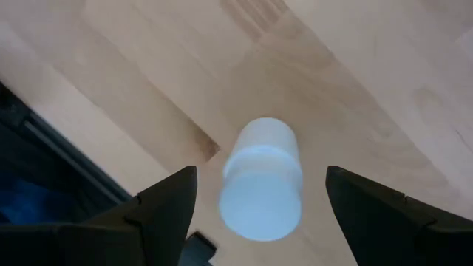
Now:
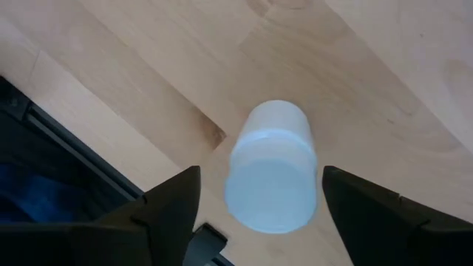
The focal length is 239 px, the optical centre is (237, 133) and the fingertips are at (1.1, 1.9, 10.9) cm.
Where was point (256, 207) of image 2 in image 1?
[247, 215]
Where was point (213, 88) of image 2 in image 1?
[208, 104]
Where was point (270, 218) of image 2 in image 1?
[260, 225]
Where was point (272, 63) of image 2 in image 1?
[264, 84]
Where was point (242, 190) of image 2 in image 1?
[235, 199]
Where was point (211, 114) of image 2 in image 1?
[205, 127]
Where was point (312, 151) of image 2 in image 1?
[299, 165]
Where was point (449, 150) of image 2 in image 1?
[420, 167]
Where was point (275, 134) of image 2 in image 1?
[266, 150]
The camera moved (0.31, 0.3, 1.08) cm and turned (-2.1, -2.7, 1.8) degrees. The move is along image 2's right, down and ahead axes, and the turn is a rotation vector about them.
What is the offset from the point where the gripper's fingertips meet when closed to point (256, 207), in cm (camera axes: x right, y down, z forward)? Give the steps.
Same point in image 1: (247, 215)
Lens distortion: small
Without the rotation = (247, 215) rotated by (2.1, 2.7, -1.8) degrees = (261, 205)
Parallax in x = 261 - 256 = 5 px, too small to triangulate
Depth by eye ≈ 9.5 cm
Right of the camera = (x - centre x) × depth / focal length = (256 - 237) × 9.5 / 239 = 0.8 cm
Down from the camera = (y - centre y) × depth / focal length = (207 - 133) × 9.5 / 239 = 2.9 cm
Offset = (right, down, depth) - fingertips = (0.8, 2.9, 9.5) - (1.1, 1.9, 10.9) = (-0.3, 1.0, -1.4) cm
Between the fingers? yes
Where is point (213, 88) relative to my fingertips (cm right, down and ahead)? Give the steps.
Same point in image 1: (208, 104)
Lens distortion: small
Without the rotation = (208, 104) rotated by (2.1, 2.7, -1.8) degrees = (218, 96)
Parallax in y = 96 - 88 = 8 px, too small to triangulate
Depth by eye ≈ 15.6 cm
Right of the camera = (x - centre x) × depth / focal length = (213 - 237) × 15.6 / 239 = -1.6 cm
Down from the camera = (y - centre y) × depth / focal length = (88 - 133) × 15.6 / 239 = -2.9 cm
Offset = (right, down, depth) - fingertips = (-1.6, -2.9, 15.6) - (1.1, 1.9, 10.9) = (-2.7, -4.8, 4.7) cm
Between the fingers? no
